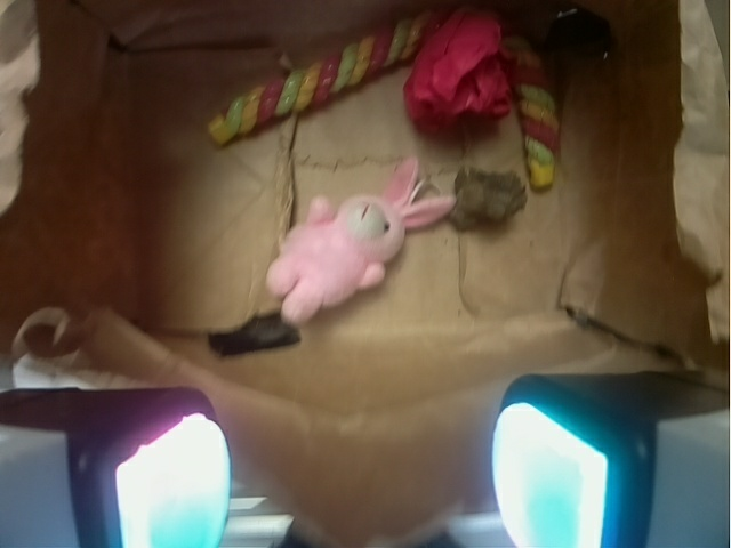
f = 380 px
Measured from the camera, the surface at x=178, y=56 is 19.9 cm away.
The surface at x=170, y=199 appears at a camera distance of 20.8 cm.
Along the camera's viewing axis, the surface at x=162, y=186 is 20.7 cm out.
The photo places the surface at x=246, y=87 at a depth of 20.3 cm.
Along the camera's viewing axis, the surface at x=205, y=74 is 20.1 cm out.
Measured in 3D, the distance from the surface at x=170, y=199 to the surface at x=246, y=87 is 7.5 cm.
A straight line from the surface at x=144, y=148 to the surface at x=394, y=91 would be 14.2 cm long.
